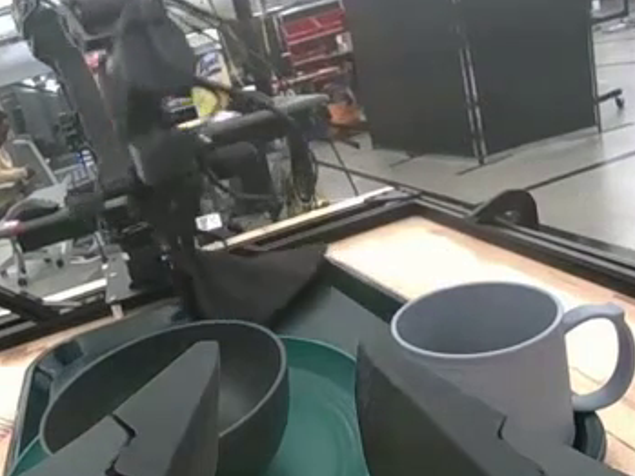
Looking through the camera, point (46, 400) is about 53 centimeters away.
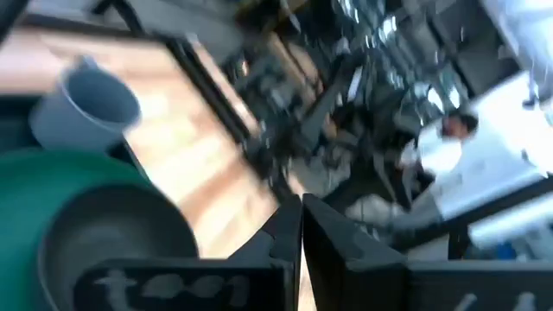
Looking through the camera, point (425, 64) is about 341 centimeters away.
